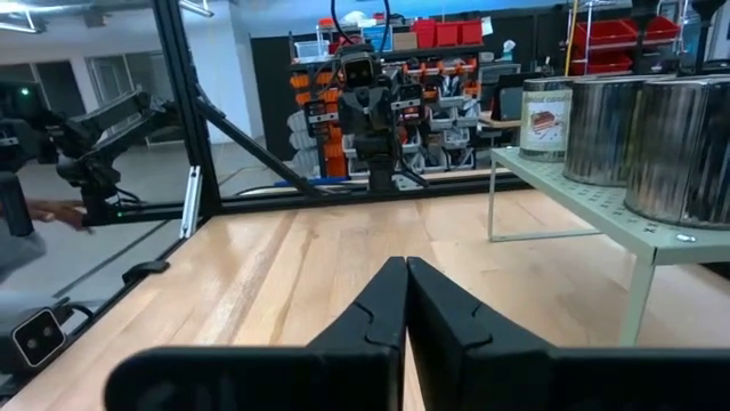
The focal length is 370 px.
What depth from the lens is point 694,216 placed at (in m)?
0.225

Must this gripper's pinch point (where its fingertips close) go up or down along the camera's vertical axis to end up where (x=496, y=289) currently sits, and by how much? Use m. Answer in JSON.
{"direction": "down", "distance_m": 0.073}

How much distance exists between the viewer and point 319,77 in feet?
8.633

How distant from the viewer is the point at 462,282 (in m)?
0.439

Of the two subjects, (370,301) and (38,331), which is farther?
(38,331)

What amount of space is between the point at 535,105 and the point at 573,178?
0.353 feet

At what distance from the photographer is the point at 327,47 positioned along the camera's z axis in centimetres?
275.2

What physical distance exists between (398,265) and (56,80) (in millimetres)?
5336

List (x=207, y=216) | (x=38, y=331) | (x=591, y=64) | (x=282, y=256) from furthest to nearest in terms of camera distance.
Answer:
(x=591, y=64), (x=207, y=216), (x=282, y=256), (x=38, y=331)

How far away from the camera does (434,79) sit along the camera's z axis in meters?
2.215

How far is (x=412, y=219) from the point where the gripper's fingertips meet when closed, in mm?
540

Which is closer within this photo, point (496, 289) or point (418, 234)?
point (496, 289)

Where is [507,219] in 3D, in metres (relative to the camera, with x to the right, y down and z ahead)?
(0.230, 0.018, 0.605)

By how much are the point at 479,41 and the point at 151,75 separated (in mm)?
3586

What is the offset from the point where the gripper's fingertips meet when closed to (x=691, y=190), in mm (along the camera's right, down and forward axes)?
(186, -30, 112)

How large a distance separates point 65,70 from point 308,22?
2.689 meters

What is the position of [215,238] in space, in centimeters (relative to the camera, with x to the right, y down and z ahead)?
(-26.6, 5.2, 64.9)

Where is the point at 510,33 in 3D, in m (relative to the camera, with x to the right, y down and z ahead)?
(1.432, -1.737, 3.658)

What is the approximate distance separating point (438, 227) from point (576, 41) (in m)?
3.881

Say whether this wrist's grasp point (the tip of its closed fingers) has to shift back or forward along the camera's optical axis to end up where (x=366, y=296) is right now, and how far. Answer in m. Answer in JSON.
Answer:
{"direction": "back", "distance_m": 0.031}

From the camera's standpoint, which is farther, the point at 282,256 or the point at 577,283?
the point at 282,256

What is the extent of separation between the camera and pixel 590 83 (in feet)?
0.995

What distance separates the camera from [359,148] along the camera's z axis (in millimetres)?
724

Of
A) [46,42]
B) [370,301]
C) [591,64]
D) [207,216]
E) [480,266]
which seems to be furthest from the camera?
[46,42]

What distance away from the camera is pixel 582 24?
138.22 inches

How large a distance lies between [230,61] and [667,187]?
4.472 meters

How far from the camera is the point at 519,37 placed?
12.008 ft
